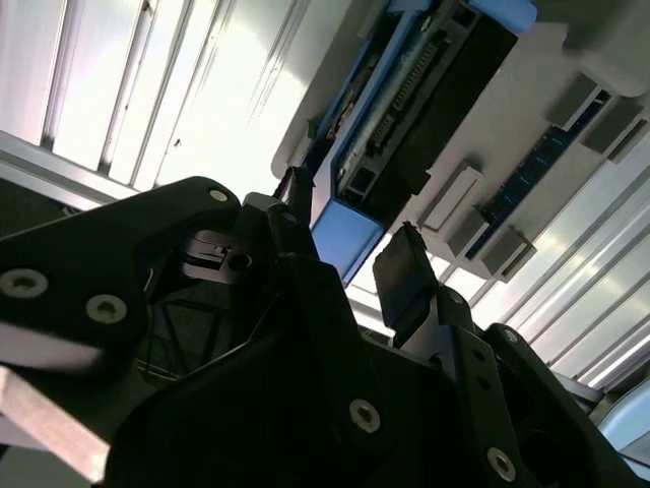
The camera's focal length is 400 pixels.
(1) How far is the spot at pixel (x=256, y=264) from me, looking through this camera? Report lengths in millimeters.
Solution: About 106 millimeters from the camera.
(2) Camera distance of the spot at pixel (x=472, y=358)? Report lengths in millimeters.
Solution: It's roughly 91 millimeters from the lens.
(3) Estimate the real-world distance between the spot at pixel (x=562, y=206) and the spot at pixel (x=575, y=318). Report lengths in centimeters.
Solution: It comes to 12.4 centimeters.
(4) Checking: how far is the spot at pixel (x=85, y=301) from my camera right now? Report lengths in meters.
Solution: The spot at pixel (x=85, y=301) sits about 0.062 meters away.
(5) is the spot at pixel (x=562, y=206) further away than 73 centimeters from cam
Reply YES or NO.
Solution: NO
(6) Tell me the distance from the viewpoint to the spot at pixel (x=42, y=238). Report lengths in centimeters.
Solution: About 6.9 centimeters.
